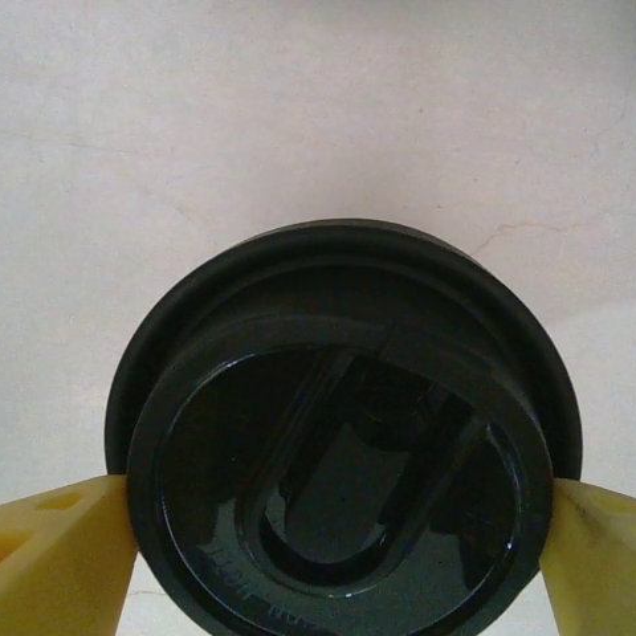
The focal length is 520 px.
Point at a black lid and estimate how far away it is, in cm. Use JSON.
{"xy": [343, 427], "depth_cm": 7.7}
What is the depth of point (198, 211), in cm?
19.5
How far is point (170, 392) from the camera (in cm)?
7.7
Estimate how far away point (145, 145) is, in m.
0.19
